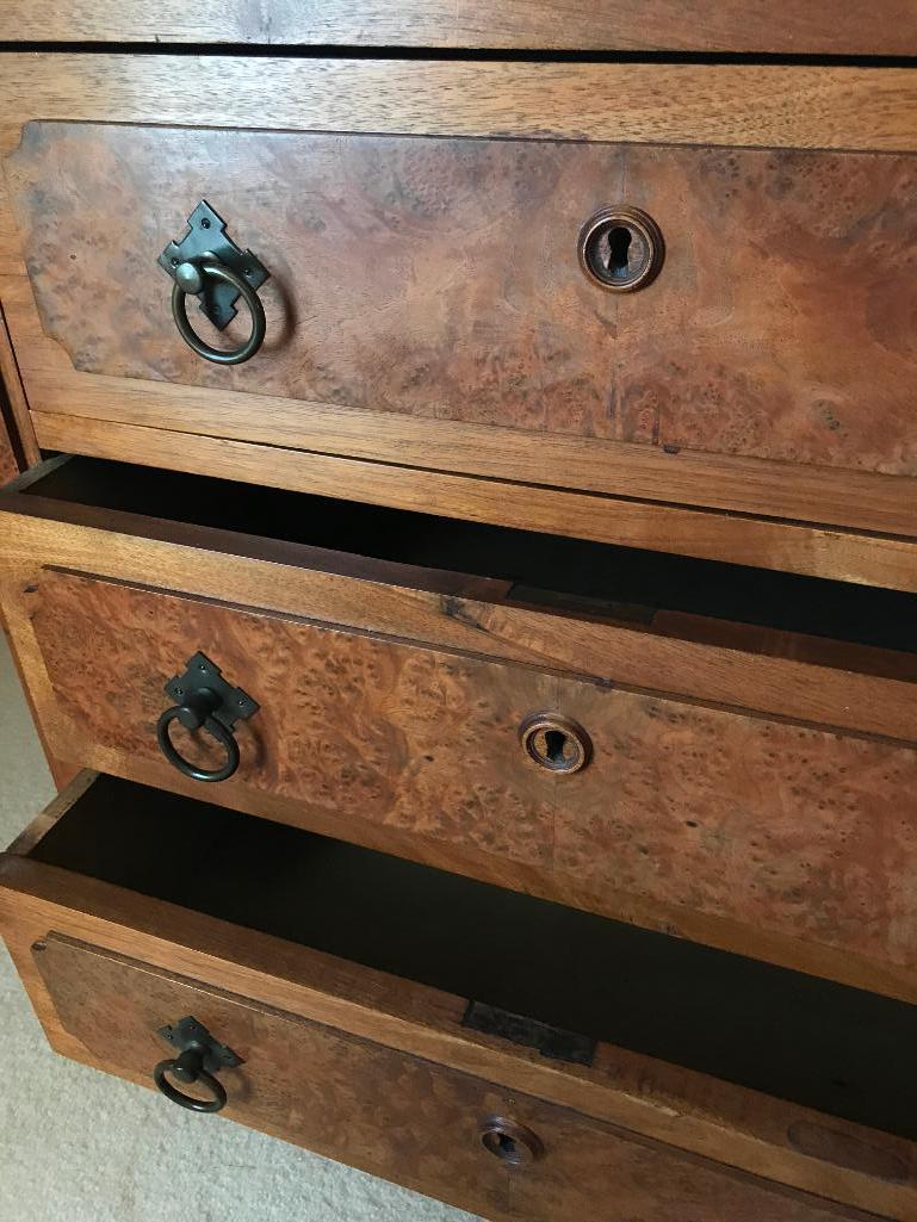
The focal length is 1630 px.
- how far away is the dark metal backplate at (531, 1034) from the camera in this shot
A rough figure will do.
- Around 0.76 m
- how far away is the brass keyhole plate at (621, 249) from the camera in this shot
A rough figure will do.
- Around 0.68 m
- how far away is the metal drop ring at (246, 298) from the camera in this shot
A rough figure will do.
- Around 0.72 m
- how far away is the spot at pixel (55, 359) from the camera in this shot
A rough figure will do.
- Around 0.80 m
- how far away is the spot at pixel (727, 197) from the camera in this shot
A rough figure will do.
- Around 0.64 m
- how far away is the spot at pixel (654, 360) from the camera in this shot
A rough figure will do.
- Around 0.69 m
